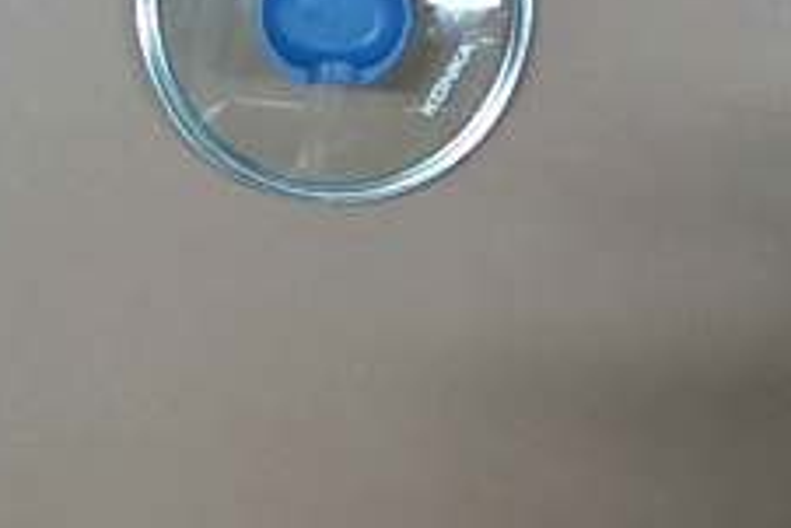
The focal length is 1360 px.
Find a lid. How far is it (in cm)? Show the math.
Pixel: (330, 5)
Edges: (138, 5), (530, 5)
Size in the image = 530 - 138 = 392 px
True size ≈ 17.3 cm
Distance = focal length · true size / size in the image = 1360 · 17.3 / 392 = 60.0 cm
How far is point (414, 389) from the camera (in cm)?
64.4
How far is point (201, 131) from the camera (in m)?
0.611
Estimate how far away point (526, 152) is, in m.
0.620
